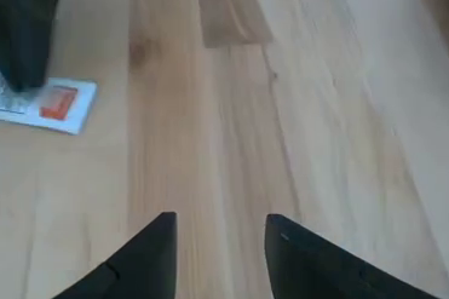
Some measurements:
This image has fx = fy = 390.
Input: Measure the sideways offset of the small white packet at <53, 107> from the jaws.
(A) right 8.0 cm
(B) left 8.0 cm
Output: (B)
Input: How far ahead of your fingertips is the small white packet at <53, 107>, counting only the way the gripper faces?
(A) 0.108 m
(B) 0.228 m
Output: (A)
